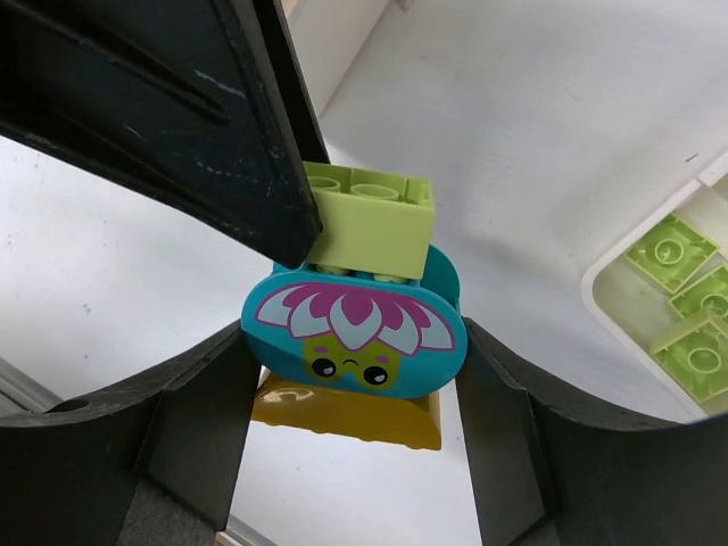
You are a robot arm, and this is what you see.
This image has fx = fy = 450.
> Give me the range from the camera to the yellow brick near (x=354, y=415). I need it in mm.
135 mm.
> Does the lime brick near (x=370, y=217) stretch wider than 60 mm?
No.
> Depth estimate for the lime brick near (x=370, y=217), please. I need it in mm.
108 mm.
